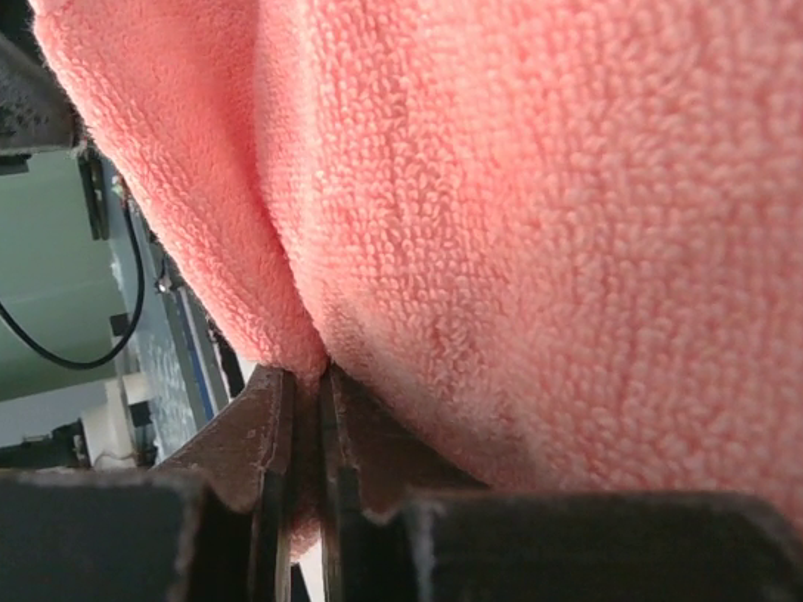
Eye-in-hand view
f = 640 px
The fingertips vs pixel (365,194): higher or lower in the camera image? The fingertips are lower in the camera image.
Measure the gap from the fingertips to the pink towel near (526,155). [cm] The Euclidean distance from the gripper fingertips to the pink towel is 8.8cm.
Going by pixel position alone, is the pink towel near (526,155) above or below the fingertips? The pink towel near (526,155) appears above the fingertips in the frame.
